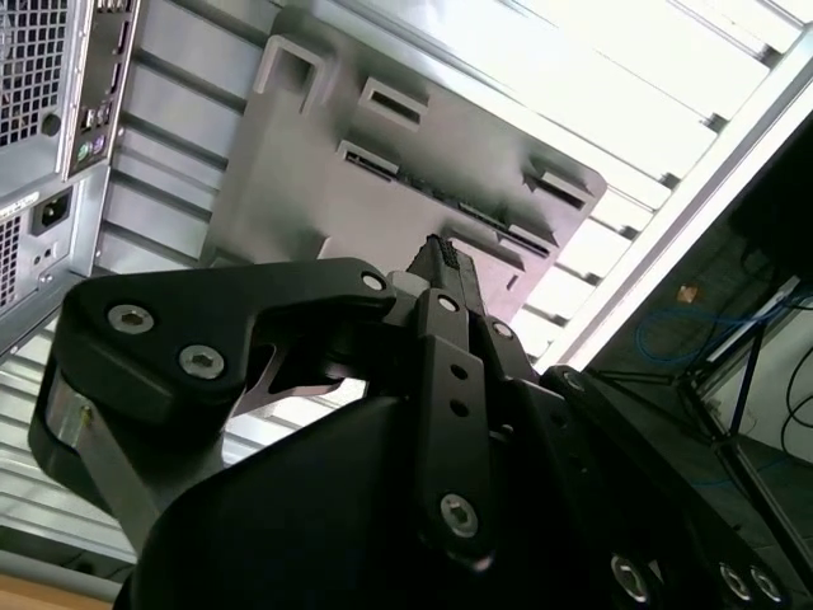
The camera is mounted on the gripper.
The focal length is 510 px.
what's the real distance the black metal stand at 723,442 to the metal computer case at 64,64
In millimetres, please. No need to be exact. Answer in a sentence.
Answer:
Between the black metal stand at 723,442 and the metal computer case at 64,64, the distance is 1288 mm.
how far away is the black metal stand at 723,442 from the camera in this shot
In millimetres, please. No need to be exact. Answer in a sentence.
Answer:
The estimated depth of the black metal stand at 723,442 from the camera is 1093 mm.
